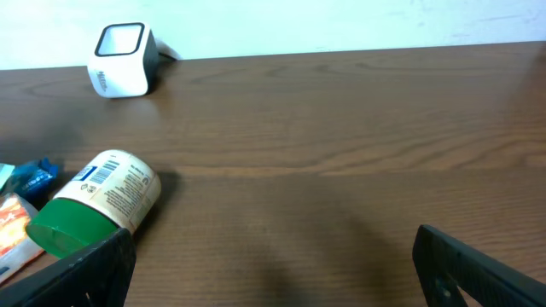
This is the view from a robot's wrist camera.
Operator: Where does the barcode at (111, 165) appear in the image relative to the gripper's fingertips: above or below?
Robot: Above.
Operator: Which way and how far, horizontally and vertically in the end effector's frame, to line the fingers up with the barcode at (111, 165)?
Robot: Left 5.1 inches / down 1.3 inches.
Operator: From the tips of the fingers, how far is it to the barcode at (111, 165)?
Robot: 7.3 inches.
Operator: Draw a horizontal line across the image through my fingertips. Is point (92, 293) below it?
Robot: Yes.
